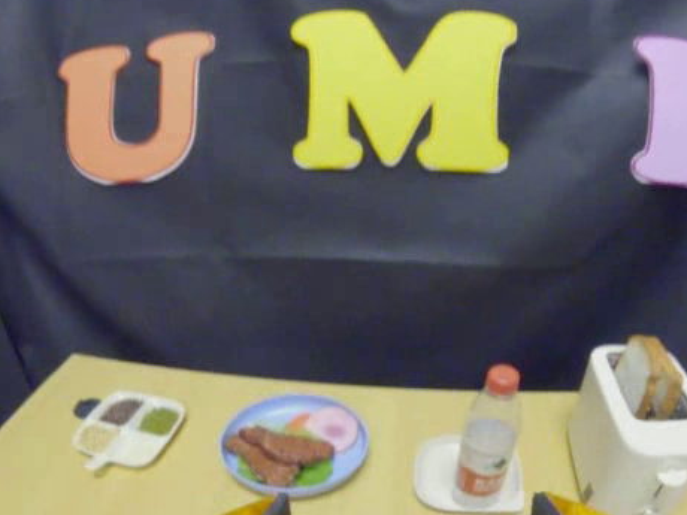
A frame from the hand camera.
range to the white coaster near (439, 482): 52.7 cm
estimated depth of the blue plate near (294, 444): 58.3 cm
the bottle near (489, 436) z-depth: 42.8 cm
Distance (the white toaster near (639, 436), the white coaster near (439, 482)): 26.1 cm
closer one (the little divided tray near (129, 429), the white toaster near (639, 436)): the white toaster
